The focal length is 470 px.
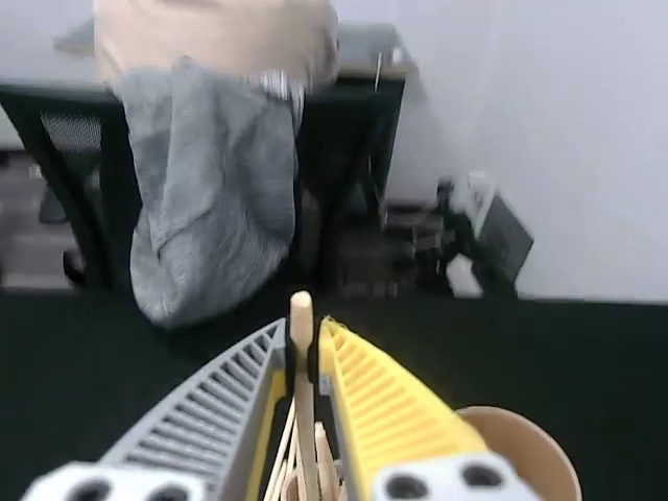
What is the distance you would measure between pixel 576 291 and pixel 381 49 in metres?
1.021

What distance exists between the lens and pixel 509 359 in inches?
22.07

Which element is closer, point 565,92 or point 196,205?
point 196,205

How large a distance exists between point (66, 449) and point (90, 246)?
0.324m

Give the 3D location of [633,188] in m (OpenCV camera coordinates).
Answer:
(0.635, -0.132, 1.001)

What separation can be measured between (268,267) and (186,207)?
149 millimetres

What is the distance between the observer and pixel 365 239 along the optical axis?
198.6 cm

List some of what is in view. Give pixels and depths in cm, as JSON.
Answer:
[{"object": "chopstick", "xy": [301, 309], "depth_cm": 13.1}]

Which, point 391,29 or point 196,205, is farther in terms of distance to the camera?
point 391,29

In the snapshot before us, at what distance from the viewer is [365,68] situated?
4.884 ft

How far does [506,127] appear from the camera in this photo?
59.34 inches

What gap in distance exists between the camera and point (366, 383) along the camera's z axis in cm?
10.5

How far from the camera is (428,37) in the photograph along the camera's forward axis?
166.8 cm

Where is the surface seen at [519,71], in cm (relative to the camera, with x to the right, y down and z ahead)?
(56.0, -53.9, 142.4)

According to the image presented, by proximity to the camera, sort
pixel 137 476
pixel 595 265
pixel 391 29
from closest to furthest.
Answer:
pixel 137 476 < pixel 595 265 < pixel 391 29

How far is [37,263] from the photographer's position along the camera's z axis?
5.401 ft

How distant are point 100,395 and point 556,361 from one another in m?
0.506

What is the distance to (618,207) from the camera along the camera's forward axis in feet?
3.437
